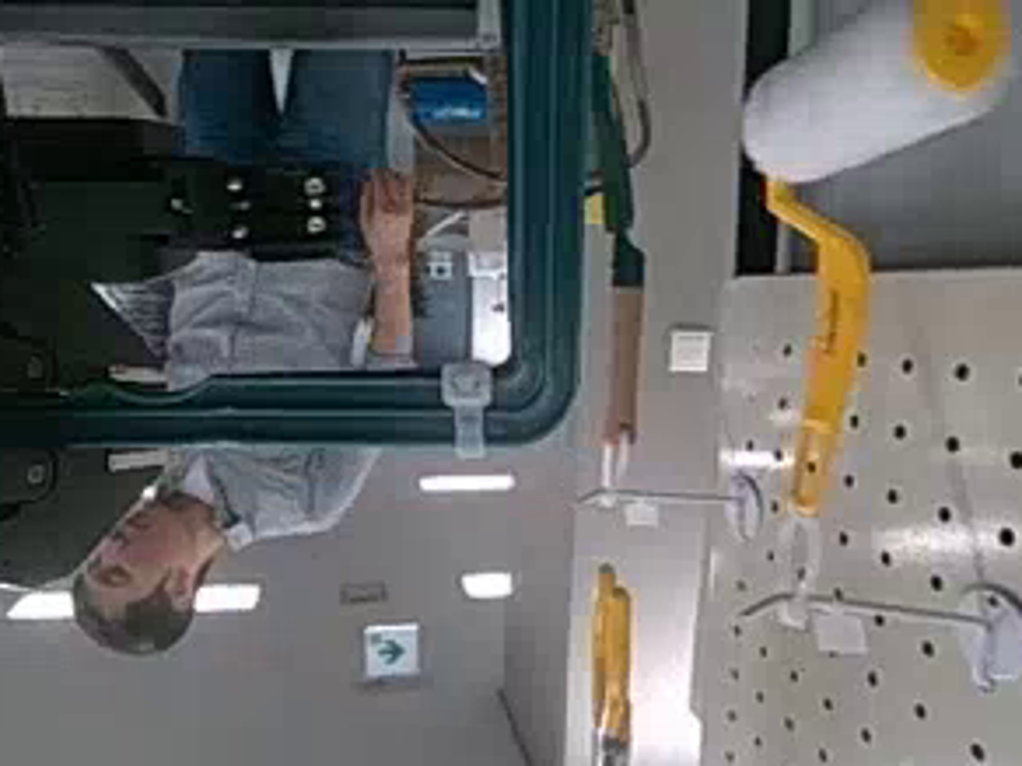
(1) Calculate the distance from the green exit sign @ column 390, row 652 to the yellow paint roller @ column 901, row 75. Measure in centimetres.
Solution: 339.4cm.
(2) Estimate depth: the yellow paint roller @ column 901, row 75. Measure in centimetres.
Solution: 18.4cm.
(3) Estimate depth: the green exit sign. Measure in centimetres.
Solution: 336.8cm.
